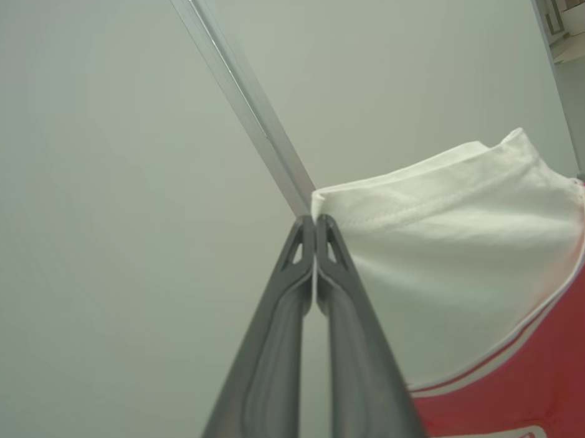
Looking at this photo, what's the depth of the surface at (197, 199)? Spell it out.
Twenty-three inches
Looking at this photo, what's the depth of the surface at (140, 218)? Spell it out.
Twenty-two inches
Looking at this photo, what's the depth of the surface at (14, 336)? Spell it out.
Eighteen inches
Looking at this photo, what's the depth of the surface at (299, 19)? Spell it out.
Twenty-two inches
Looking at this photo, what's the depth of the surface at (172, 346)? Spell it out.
Twenty-two inches
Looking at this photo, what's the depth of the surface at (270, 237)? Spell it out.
Twenty-five inches
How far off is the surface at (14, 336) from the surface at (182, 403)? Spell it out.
Twelve inches
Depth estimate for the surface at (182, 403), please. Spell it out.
Twenty-three inches
